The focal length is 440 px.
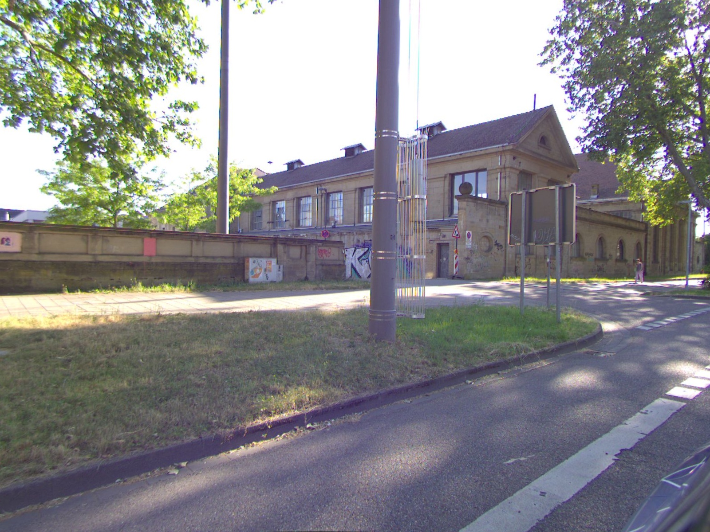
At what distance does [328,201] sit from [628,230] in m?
28.1

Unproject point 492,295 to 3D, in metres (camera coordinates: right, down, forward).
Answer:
(4.55, 0.92, 15.06)

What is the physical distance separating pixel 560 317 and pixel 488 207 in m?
17.4

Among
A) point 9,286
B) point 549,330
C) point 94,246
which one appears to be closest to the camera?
point 549,330

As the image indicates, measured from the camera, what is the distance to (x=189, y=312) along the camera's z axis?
28.1 feet

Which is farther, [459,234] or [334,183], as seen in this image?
[334,183]

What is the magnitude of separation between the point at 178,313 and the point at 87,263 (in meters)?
5.20

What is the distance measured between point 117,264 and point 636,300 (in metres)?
16.8

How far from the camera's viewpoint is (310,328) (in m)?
7.76

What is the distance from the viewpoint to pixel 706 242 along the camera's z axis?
219 feet

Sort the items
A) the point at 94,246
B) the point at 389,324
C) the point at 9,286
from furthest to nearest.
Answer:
the point at 94,246 → the point at 9,286 → the point at 389,324

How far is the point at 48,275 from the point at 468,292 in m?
12.7

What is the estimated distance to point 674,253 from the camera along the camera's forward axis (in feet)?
181

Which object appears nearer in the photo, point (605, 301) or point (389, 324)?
point (389, 324)

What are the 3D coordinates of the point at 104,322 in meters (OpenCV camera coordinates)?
(-4.19, 0.90, 7.08)

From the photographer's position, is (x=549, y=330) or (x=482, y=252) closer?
(x=549, y=330)

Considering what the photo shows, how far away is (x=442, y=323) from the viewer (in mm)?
8525

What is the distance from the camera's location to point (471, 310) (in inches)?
413

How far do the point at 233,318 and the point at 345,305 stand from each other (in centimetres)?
335

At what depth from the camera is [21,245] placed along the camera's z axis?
34.9ft

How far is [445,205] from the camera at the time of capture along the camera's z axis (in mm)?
30856

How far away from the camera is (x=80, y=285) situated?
11.5 meters

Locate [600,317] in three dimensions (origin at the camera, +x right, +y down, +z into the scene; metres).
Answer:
(5.42, 1.11, 10.25)
